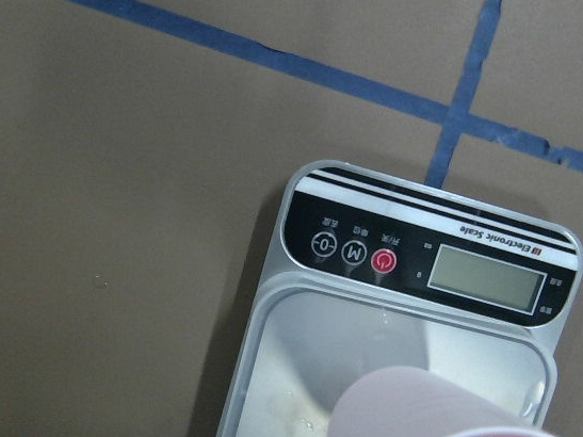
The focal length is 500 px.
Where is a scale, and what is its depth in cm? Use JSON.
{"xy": [389, 271], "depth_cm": 23.3}
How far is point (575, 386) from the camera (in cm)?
26.8
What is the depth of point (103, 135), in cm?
23.7
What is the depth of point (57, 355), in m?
0.251
